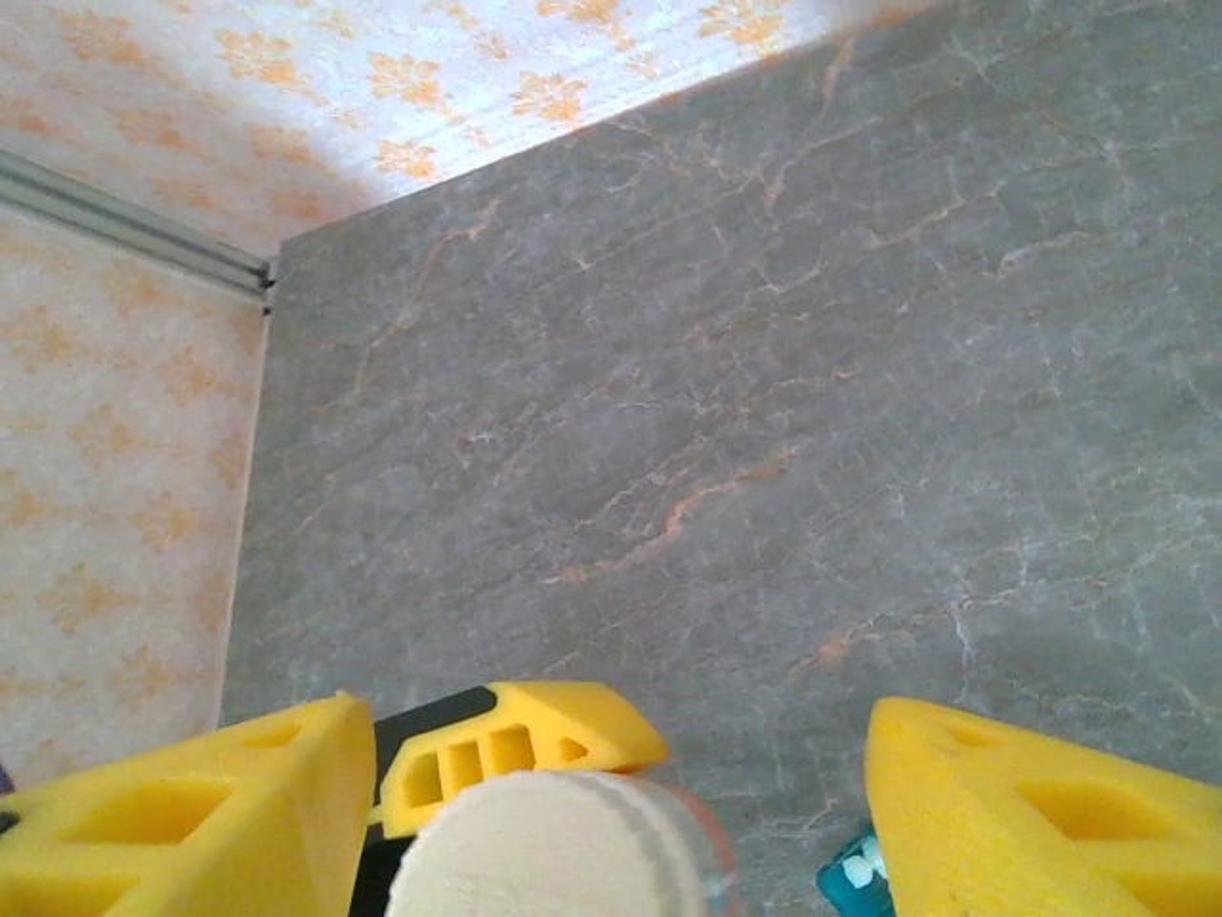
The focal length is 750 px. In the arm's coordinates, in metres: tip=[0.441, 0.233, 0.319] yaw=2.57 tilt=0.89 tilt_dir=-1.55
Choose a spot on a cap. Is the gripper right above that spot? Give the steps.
Cap: pixel (556, 849)
Spot straight below the gripper: (995, 663)
Error right in the picture ≈ -0.015 m
Error up in the picture ≈ -0.017 m
Picture right, in the arm's axes = (cos(yaw), sin(yaw)) = (cos(2.57), sin(2.57)) = (-0.841, 0.541)
Picture up, in the arm's axes = (-sin(yaw), cos(yaw)) = (-0.541, -0.841)
Move = error right × picture right + error up × picture up = -0.015 × (-0.841, 0.541) + (-0.017) × (-0.541, -0.841) = (0.022, 0.006) m
New position = tip + move = (0.441, 0.233) + (0.022, 0.006) = (0.463, 0.239) m
Distance to move = √(0.022² + 0.006²) = 0.023 m
Lined up (within 0.02 m)? 0.023 ≥ 0.02, so no
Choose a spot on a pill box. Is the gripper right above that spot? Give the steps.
Pill box: pixel (854, 881)
Spot straight below the gripper: (995, 663)
Error right in the picture ≈ -0.068 m
Error up in the picture ≈ -0.097 m
Picture right, in the arm's axes = (cos(yaw), sin(yaw)) = (cos(2.57), sin(2.57)) = (-0.841, 0.541)
Picture up, in the arm's axes = (-sin(yaw), cos(yaw)) = (-0.541, -0.841)
Move = error right × picture right + error up × picture up = -0.068 × (-0.841, 0.541) + (-0.097) × (-0.541, -0.841) = (0.110, 0.045) m
New position = tip + move = (0.441, 0.233) + (0.110, 0.045) = (0.551, 0.278) m
Distance to move = √(0.110² + 0.045²) = 0.119 m
Lined up (within 0.02 m)? 0.119 ≥ 0.02, so no
